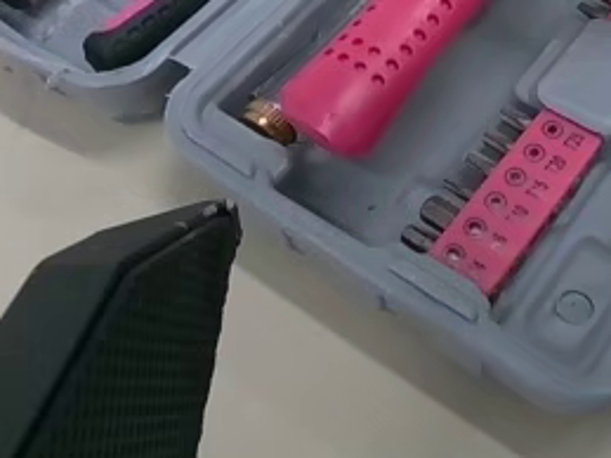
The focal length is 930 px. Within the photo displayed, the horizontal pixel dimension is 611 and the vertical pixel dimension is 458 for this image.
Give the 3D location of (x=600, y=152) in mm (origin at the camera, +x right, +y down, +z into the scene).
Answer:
(66, -17, 202)

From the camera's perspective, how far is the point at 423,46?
0.664 feet

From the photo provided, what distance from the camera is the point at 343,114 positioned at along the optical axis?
7.73 inches

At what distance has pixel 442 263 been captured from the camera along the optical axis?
0.620ft

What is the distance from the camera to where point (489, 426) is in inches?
7.55

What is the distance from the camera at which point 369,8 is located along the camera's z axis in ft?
0.693

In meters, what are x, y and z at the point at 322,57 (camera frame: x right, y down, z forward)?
(0.004, -0.038, 0.206)

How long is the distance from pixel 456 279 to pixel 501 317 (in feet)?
0.055

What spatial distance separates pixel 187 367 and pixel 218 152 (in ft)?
0.386

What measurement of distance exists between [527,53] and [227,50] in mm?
74

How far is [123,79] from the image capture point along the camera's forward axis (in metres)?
0.222

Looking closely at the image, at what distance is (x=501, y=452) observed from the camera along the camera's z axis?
0.189 meters

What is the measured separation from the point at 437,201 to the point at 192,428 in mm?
116

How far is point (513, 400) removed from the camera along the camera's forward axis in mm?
192

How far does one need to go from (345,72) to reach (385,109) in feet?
0.039

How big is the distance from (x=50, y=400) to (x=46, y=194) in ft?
0.595

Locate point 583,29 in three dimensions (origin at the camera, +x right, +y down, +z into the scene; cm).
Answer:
(6.8, -4.9, 21.9)

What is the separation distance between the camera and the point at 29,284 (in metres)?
0.079
